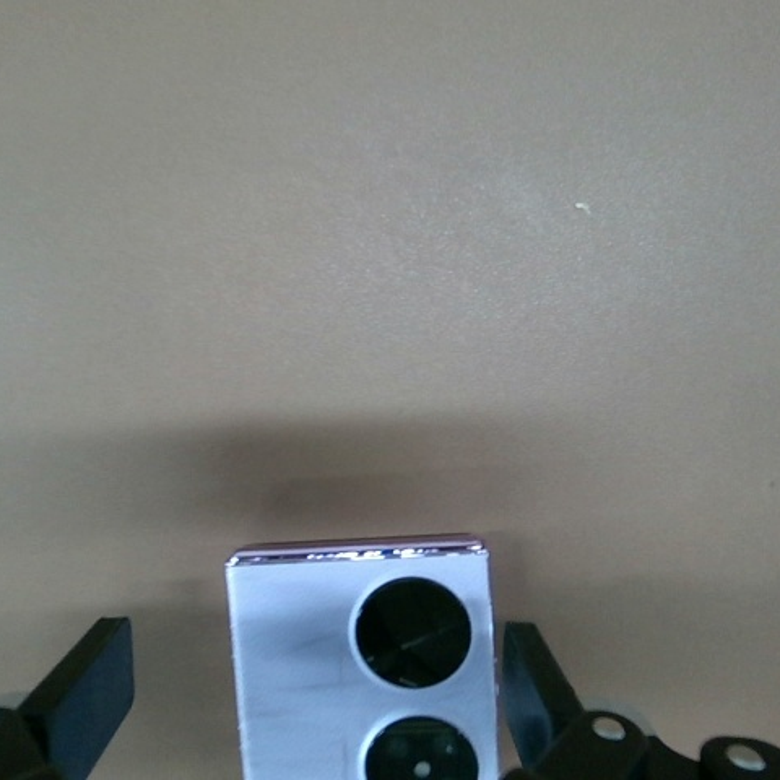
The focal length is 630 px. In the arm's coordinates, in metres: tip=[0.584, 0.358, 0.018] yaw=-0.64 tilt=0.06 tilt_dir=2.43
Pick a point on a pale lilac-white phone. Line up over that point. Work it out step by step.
Pale lilac-white phone: pixel (306, 667)
Where the gripper would land: (322, 626)
Offset right in the picture ~ -0.004 m
Offset up in the picture ~ -0.011 m
Picture right, in the arm's axes = (cos(yaw), sin(yaw)) = (cos(-0.64), sin(-0.64)) = (0.802, -0.597)
Picture up, in the arm's axes = (-sin(yaw), cos(yaw)) = (0.597, 0.802)
Move = offset right * picture right + offset up * picture up = -0.004 * (0.802, -0.597) + (-0.011) * (0.597, 0.802) = (-0.010, -0.006) m
Target = tip + move = (0.584, 0.358) + (-0.010, -0.006) = (0.574, 0.352) m
Distance to move = sqrt((-0.010)**2 + (-0.006)**2) = 0.012 m
Already lined up (within 0.02 m)? 0.012 < 0.02, so yes
